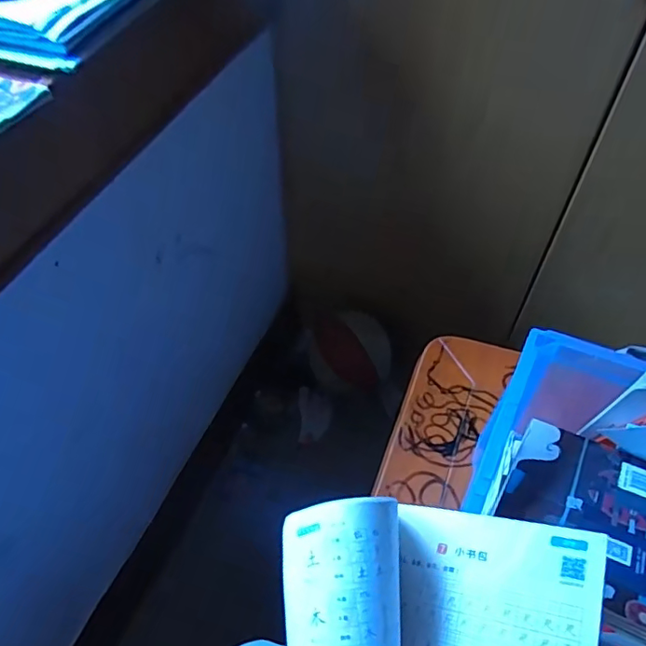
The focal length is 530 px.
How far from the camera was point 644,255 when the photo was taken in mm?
903

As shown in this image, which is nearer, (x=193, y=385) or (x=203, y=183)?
(x=203, y=183)

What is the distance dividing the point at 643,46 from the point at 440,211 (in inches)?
13.26

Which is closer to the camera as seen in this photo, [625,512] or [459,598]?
[459,598]

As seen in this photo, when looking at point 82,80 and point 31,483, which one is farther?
point 31,483

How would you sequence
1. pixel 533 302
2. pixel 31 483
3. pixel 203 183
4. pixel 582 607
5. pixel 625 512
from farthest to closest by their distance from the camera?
pixel 533 302 > pixel 203 183 > pixel 31 483 > pixel 625 512 > pixel 582 607

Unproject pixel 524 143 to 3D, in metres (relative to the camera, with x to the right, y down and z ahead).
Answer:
(0.311, -0.261, 0.909)

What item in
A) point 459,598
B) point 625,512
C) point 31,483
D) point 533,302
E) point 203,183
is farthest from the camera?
point 533,302

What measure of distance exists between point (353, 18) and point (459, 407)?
590mm

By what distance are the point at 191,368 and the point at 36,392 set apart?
36.7cm

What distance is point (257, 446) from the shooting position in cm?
119.5

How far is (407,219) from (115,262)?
0.53 meters

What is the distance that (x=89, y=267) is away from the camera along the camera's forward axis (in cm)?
67.2

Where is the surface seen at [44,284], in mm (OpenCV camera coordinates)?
(-308, -35, 607)

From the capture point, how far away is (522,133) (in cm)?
90.1

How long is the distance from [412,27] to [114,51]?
463 millimetres

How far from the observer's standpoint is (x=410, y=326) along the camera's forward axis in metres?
1.11

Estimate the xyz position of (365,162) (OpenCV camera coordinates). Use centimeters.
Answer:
(7.5, -26.0, 100.7)

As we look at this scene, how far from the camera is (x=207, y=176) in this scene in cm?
86.5

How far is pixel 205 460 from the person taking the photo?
113.6cm

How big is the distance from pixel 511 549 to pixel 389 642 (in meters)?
0.12

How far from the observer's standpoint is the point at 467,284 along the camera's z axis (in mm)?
1042

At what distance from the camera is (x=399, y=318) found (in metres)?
1.11
